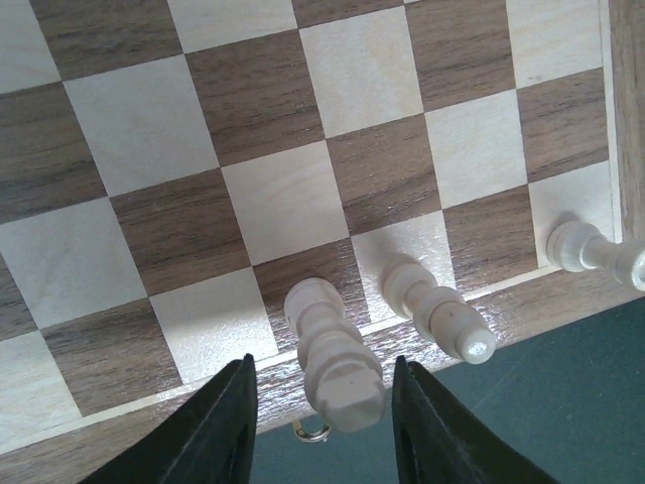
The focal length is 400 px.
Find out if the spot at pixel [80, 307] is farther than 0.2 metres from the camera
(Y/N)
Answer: N
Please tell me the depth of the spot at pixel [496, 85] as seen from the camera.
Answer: 11.8 centimetres
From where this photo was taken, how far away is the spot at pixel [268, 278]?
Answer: 11.8 centimetres
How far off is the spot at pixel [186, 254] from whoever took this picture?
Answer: 11.2 centimetres
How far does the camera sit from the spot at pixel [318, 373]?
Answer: 7.7 centimetres
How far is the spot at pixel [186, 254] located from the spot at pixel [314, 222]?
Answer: 3.8 centimetres
